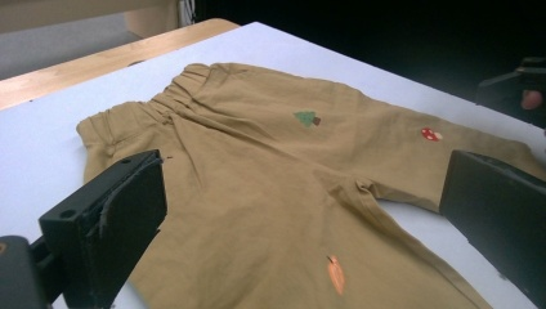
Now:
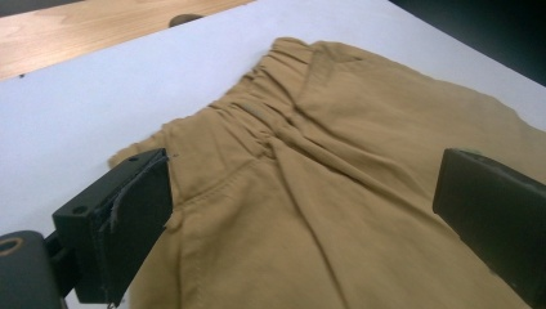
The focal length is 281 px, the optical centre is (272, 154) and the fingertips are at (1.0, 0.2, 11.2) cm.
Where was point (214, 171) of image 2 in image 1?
[133, 128]
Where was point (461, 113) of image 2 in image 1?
[316, 95]
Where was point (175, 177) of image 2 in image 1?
[110, 130]
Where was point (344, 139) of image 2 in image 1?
[221, 112]
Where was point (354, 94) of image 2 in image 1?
[234, 89]
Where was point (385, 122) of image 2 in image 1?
[253, 102]
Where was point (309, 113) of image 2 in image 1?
[200, 101]
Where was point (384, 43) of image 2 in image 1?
[277, 60]
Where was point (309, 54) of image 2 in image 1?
[207, 71]
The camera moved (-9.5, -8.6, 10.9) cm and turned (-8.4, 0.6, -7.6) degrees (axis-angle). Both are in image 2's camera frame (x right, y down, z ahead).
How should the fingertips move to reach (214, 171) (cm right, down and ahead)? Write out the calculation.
In image 1: (133, 128)
Lens distortion: small
Corrected for the turn = (133, 128) rotated by (8.4, -0.6, 7.6) degrees = (133, 66)
Disparity in y = 66 - 171 = -105 px
Pixels from centre = 66 - 154 = -88 px
Depth = (focal length * move down - pixels from centre * move ahead) / disparity = (281 * (-8.6) - (-88) * 10.9) / (-105) = (-2416.6 - (-959.2)) / (-105) = -1457.4 / (-105) = 13.9 cm
Right of the camera = (x - centre x) * depth / focal length = (214 - 272) * 13.9 / 281 = -2.9 cm
Down from the camera = (y - centre y) * depth / focal length = (171 - 154) * 13.9 / 281 = 0.8 cm
From the fingertips = (right, down, depth) - fingertips = (-2.9, 0.8, 13.9) - (1.0, 0.2, 11.2) = (-3.9, 0.6, 2.7) cm
Would the fingertips close on that exact spot? no
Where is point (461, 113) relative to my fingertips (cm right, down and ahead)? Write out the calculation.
In image 1: (316, 95)
Lens distortion: small
Corrected for the turn = (316, 95) rotated by (8.4, -0.6, 7.6) degrees = (325, 57)
Disparity in x = 325 - 461 = -136 px
Pixels from centre = 325 - 272 = 53 px
Depth = (focal length * move right - pixels from centre * move ahead) / disparity = (281 * (-9.5) - 53 * 10.9) / (-136) = (-2669.5 - 577.7) / (-136) = -3247.2 / (-136) = 23.9 cm
Right of the camera ~ 16.3 cm
Down from the camera ~ -3.5 cm
From the fingertips = (right, down, depth) - fingertips = (16.3, -3.5, 23.9) - (1.0, 0.2, 11.2) = (15.3, -3.7, 12.7) cm
Would the fingertips close on that exact spot? no
